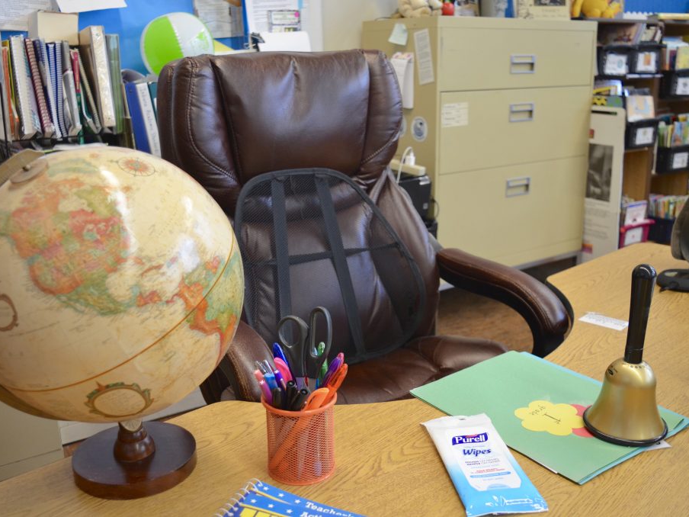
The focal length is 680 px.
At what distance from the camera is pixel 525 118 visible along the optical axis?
3.07m

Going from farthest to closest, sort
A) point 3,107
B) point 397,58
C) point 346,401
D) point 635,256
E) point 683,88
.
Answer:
point 683,88 > point 397,58 > point 3,107 > point 635,256 > point 346,401

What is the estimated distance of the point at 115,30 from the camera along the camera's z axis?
237 centimetres

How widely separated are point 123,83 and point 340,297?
1149 mm

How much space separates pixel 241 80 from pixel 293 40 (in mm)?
1198

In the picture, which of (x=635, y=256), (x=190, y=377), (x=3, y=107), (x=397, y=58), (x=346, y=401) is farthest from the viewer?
(x=397, y=58)

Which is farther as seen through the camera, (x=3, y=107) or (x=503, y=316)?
(x=503, y=316)

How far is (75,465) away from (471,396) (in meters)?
0.57

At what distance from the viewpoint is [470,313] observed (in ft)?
10.6

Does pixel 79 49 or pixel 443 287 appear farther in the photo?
pixel 443 287

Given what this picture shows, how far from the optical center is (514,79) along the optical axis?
2.97 m

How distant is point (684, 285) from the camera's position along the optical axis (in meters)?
1.45

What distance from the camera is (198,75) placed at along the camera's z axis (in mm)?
1441

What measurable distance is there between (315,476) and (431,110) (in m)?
2.17

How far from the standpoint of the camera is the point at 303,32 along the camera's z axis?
2.64 metres

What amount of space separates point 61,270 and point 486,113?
2.50 m

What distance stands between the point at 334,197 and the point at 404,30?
1.44 meters

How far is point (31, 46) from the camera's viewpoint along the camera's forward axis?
201cm

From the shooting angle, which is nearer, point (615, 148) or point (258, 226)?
point (258, 226)

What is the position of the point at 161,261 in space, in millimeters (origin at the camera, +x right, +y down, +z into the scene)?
(-195, 4, 721)

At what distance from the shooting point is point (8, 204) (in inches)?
28.0

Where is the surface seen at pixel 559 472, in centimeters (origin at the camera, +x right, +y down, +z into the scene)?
(27, 27, 85)

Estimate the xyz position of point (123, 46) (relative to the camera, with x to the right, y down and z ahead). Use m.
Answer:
(-0.79, -0.76, 2.40)
